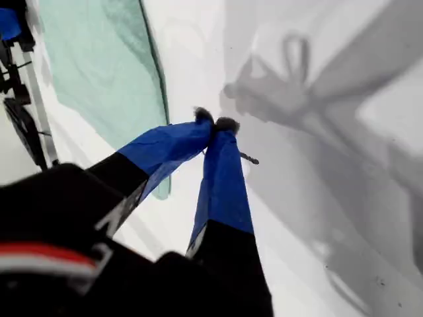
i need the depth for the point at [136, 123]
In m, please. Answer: The depth is 0.286 meters.
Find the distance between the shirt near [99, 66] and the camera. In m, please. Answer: It's about 0.313 meters away.
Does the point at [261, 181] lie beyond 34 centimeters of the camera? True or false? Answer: false
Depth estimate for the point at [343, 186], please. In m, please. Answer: 0.148 meters or so.
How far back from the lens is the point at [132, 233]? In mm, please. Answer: Maybe 377 millimeters.
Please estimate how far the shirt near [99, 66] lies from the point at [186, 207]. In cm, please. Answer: Roughly 16.3 centimeters in a straight line.
